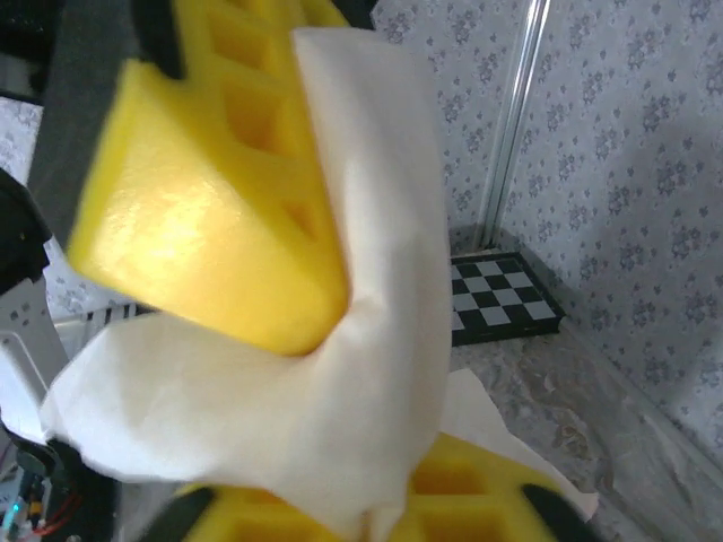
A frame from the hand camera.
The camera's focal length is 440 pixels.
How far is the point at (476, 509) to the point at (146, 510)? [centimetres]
59.2
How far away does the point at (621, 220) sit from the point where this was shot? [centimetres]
65.8
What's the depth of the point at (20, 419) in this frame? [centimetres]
42.5
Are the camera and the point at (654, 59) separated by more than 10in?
yep
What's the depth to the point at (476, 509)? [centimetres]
5.8
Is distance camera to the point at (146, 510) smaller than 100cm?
yep
